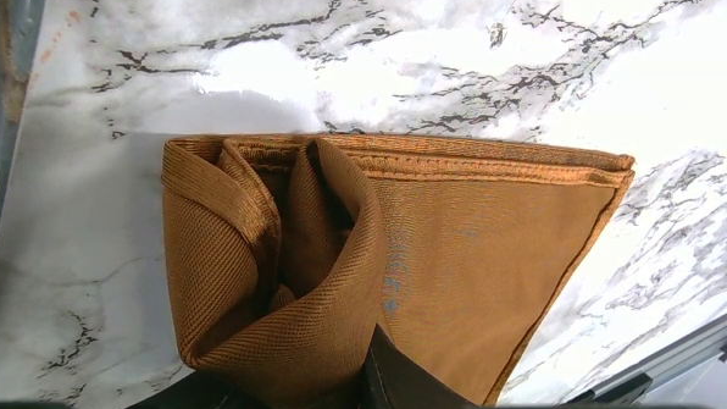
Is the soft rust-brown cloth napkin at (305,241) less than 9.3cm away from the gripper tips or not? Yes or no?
Yes

